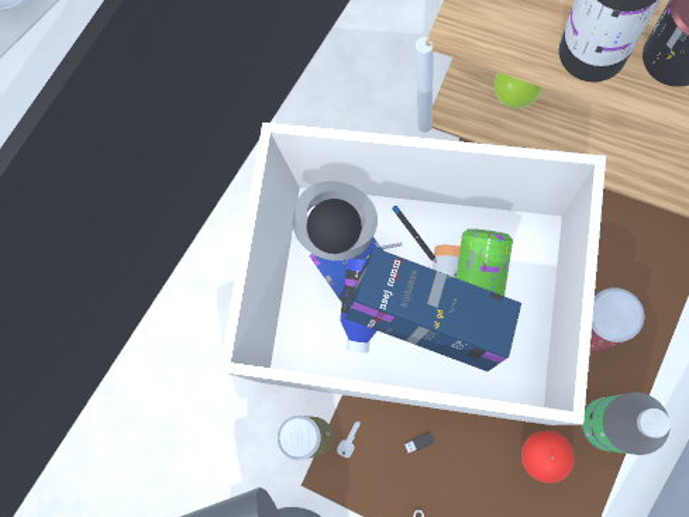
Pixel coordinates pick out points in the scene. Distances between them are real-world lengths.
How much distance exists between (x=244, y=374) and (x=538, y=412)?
32.4 cm

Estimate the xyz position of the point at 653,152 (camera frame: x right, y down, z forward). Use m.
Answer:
(0.432, -0.148, 1.082)

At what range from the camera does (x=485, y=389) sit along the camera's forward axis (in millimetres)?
1041

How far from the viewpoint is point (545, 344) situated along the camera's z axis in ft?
3.429

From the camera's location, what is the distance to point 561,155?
876 millimetres

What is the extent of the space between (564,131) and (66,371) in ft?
2.765

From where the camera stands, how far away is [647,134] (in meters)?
1.088

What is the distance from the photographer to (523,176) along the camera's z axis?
944mm

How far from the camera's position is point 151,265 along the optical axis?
1.290 metres

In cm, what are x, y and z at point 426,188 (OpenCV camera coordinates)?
(11.1, -9.5, 104.5)

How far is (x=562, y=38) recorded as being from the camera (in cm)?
85.1

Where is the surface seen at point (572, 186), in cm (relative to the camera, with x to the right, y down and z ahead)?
(28.2, -8.9, 95.3)

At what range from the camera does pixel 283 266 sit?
3.566ft

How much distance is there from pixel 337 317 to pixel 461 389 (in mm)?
197

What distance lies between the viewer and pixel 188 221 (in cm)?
133.0
